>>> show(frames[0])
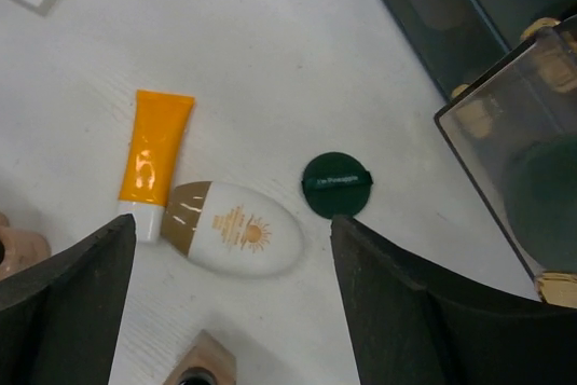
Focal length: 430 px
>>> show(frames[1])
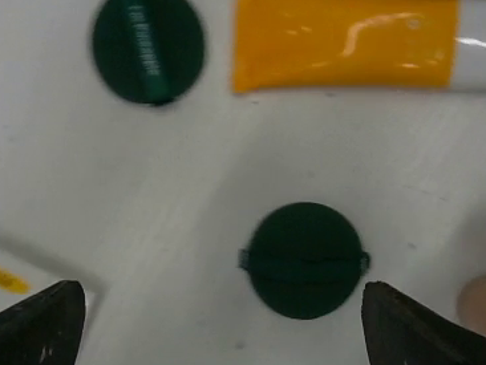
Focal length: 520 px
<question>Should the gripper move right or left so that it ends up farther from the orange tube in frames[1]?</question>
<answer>left</answer>
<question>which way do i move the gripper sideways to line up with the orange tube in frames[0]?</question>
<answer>left</answer>
